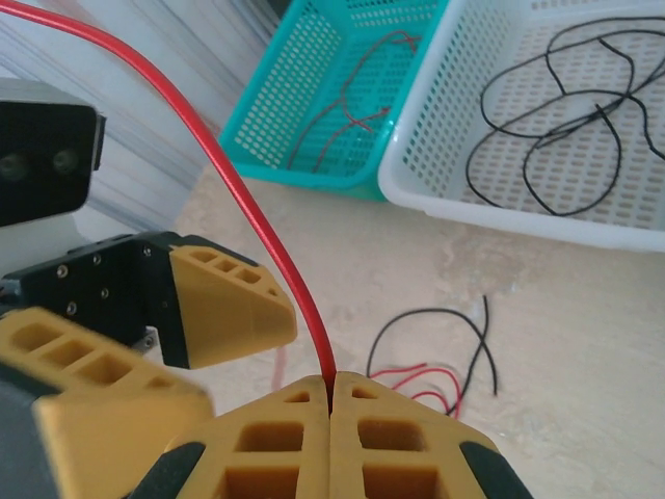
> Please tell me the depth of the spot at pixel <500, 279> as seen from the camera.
I'd estimate 40.1 cm.
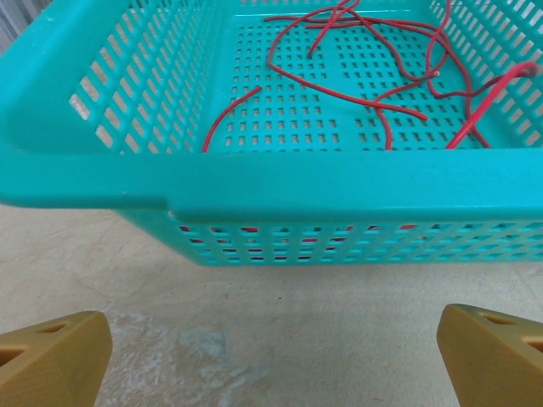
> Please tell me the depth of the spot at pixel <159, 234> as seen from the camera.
I'd estimate 11.8 cm.
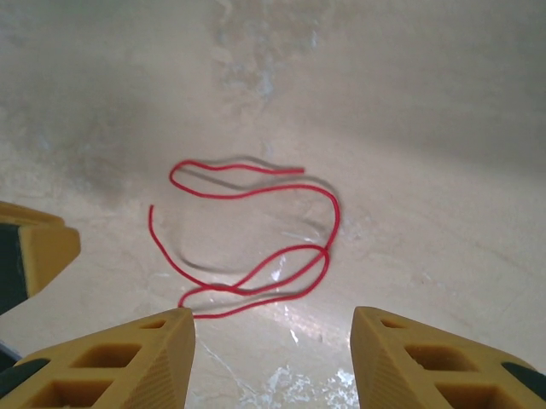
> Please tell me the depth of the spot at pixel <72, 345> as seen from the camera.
I'd estimate 7.1 cm.
